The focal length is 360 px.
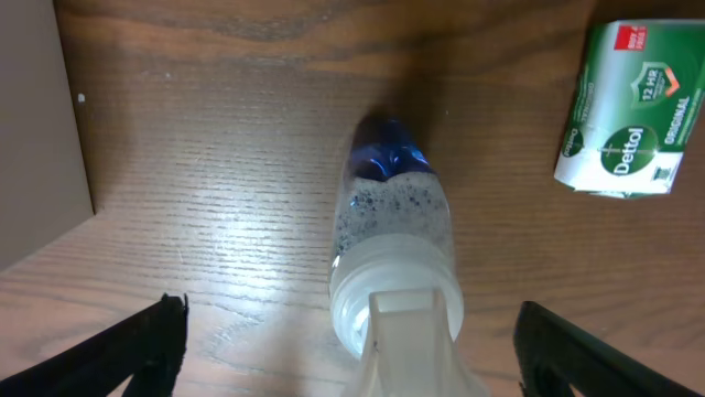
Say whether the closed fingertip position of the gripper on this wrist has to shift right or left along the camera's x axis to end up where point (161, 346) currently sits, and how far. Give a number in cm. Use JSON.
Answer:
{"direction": "left", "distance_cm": 4.3}

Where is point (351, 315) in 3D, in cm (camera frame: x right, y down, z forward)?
(0.1, 3.5, 10.6)

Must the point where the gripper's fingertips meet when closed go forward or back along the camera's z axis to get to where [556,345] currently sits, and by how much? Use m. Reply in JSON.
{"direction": "back", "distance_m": 0.018}

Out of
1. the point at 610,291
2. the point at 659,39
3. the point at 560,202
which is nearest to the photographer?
the point at 659,39

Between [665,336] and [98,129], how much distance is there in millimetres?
416

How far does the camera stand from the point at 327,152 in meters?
0.218

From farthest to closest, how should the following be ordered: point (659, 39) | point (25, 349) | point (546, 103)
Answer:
point (25, 349), point (546, 103), point (659, 39)

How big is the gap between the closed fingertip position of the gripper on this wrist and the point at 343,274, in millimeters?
18

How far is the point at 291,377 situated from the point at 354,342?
20.7cm

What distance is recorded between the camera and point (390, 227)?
111 millimetres

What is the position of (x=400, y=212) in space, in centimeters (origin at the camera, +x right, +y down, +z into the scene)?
(1.6, 0.5, 11.4)

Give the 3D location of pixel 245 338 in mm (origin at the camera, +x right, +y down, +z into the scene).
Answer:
(-79, 107, 270)

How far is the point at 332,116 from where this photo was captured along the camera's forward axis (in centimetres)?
21.1

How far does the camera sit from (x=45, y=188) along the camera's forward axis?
19.4cm

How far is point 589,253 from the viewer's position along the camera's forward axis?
0.786ft

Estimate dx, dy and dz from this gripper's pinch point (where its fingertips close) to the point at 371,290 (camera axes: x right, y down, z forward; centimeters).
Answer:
(0.7, -0.8, 0.7)

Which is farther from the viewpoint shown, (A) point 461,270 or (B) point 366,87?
(A) point 461,270

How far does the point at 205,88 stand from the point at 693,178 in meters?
0.301

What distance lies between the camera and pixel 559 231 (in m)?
0.234

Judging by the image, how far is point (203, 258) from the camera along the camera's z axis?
0.247 m

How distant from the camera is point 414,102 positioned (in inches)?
8.13

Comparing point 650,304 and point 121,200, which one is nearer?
point 121,200

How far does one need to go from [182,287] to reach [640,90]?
0.981ft

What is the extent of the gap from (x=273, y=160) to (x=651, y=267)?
26.4cm

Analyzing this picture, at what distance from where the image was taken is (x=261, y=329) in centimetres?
26.7

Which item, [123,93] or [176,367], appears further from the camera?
[123,93]

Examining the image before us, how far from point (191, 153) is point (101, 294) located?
0.134m
